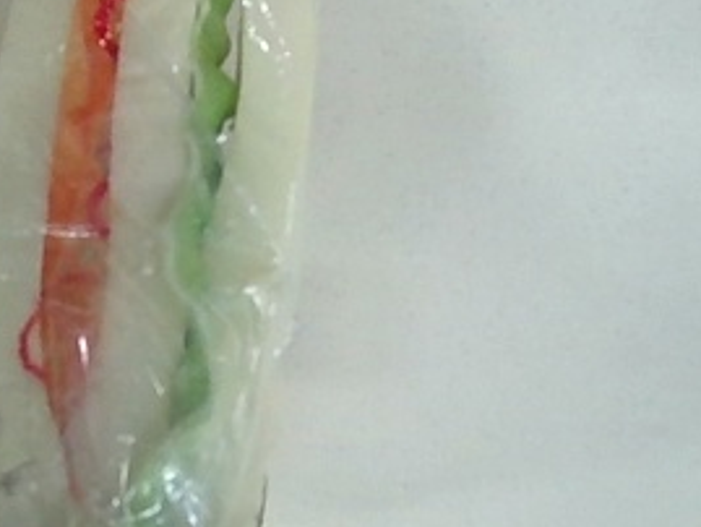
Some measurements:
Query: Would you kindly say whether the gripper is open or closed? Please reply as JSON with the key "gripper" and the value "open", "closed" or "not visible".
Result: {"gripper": "not visible"}
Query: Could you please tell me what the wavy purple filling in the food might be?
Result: It's green, and looks like lettuce.
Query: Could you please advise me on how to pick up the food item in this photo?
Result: Grip it gently and evenly so that the soft bread isn't crushed and the wrapping doesn't tear.
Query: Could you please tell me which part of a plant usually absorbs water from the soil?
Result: The roots.
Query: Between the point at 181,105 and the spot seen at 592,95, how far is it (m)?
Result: About 0.127 m.
